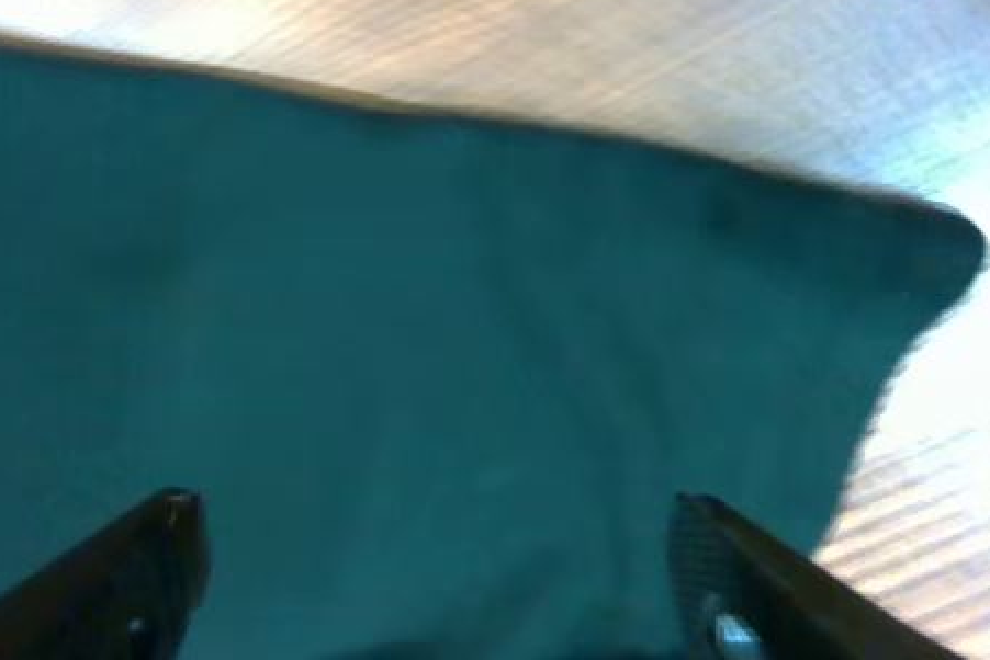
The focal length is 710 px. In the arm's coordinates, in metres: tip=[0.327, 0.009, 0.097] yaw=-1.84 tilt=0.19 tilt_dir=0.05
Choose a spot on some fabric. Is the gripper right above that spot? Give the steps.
Fabric: pixel (310, 310)
Where the gripper would land: (463, 293)
Gap right in the image ≈ -0.044 m
Gap up in the image ≈ -0.006 m
Image right, in the arm's axes = (cos(yaw), sin(yaw)) = (cos(-1.84), sin(-1.84)) = (-0.266, -0.964)
Image up, in the arm's axes = (-sin(yaw), cos(yaw)) = (0.964, -0.266)
Move = gap right × image right + gap up × image up = -0.044 × (-0.266, -0.964) + (-0.006) × (0.964, -0.266) = (0.006, 0.044) m
Target = tip + move = (0.327, 0.009) + (0.006, 0.044) = (0.333, 0.053) m
Length of the move = √(0.006² + 0.044²) = 0.044 m
Lined up (within 0.02 m)? 0.044 ≥ 0.02, so no
